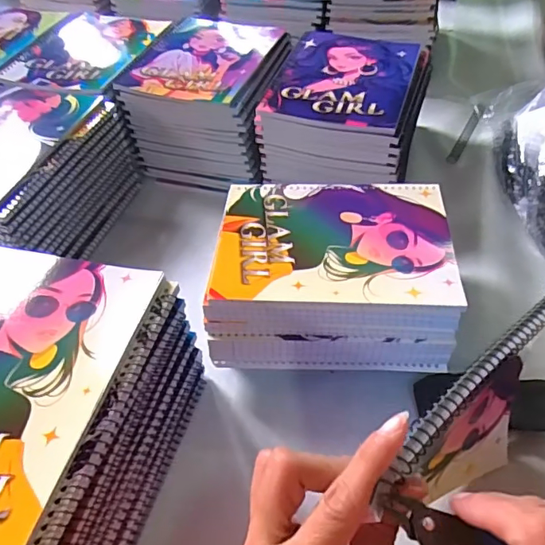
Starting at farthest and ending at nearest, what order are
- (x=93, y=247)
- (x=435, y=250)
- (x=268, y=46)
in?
1. (x=268, y=46)
2. (x=93, y=247)
3. (x=435, y=250)

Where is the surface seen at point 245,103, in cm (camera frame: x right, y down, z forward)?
(-3.0, -18.6, 54.8)

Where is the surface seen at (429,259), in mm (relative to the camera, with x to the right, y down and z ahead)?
(128, -10, 408)

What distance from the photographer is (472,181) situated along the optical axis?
0.592m

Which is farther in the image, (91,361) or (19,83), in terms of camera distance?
(19,83)

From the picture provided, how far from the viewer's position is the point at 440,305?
37.9 cm

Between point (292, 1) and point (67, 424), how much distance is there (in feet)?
2.190

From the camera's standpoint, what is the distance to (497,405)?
0.357 metres

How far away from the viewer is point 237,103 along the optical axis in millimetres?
544

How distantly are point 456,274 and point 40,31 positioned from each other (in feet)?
2.042

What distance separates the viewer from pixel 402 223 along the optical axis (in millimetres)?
436

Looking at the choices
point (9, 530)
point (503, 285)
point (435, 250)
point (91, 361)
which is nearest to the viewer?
point (9, 530)

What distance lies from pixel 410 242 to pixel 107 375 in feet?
0.865

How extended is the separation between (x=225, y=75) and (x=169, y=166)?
0.417ft

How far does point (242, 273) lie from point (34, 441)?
0.630 ft

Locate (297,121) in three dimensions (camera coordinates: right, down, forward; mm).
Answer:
(27, -158, 520)

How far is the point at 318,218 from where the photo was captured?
44.8 cm

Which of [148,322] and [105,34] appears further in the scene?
[105,34]

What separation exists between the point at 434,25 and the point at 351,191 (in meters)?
0.383

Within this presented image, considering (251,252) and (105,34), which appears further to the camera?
(105,34)

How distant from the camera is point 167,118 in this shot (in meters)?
0.572

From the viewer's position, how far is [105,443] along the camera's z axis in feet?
0.934

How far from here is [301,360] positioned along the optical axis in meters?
0.414
